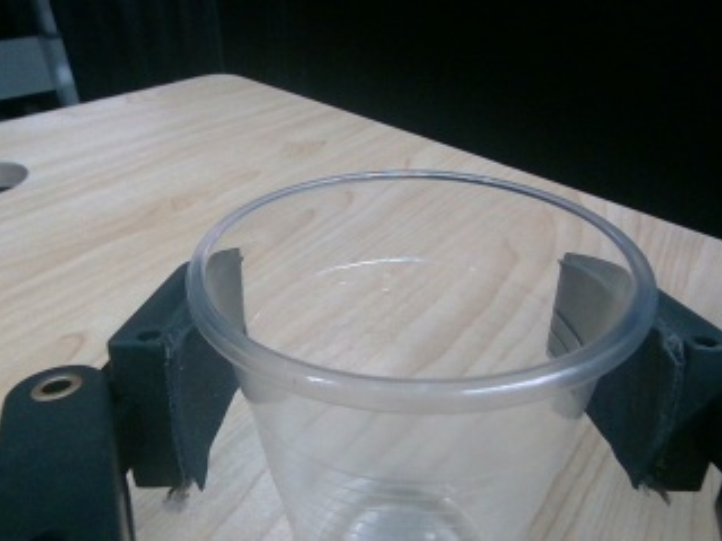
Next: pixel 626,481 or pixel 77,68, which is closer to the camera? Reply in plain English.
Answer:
Checking pixel 626,481 against pixel 77,68, the one with less depth is pixel 626,481.
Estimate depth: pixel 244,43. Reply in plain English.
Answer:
The distance between the lens and pixel 244,43 is 1281 mm.
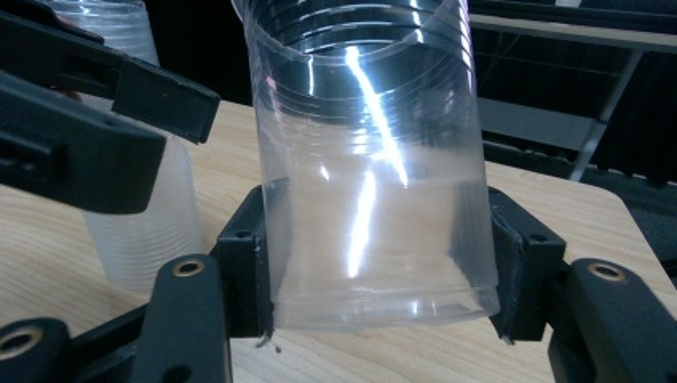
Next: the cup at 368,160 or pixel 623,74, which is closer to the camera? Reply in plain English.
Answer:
Checking the cup at 368,160 against pixel 623,74, the one with less depth is the cup at 368,160.
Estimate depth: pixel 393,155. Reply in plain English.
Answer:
The distance between the lens and pixel 393,155 is 67 mm.
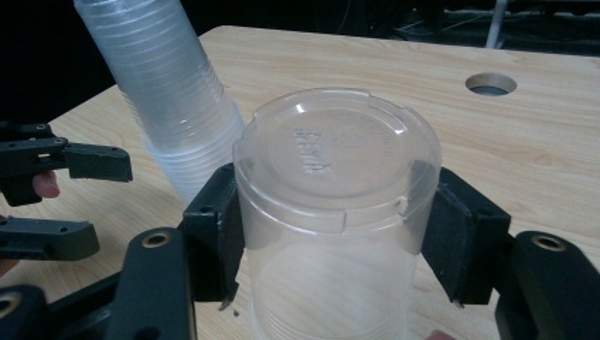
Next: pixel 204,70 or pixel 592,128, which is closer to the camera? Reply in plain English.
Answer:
Checking pixel 204,70 against pixel 592,128, the one with less depth is pixel 204,70.
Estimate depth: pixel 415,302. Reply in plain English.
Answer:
The distance between the lens and pixel 415,302 is 193 mm.
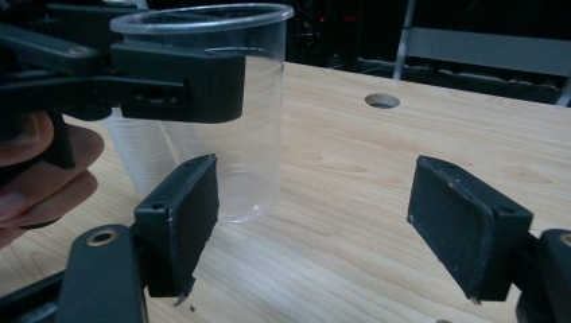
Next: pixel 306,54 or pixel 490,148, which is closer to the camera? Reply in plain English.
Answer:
Checking pixel 306,54 against pixel 490,148, the one with less depth is pixel 490,148.
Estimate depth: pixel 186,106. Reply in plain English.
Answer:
The distance between the lens and pixel 186,106 is 94 mm.
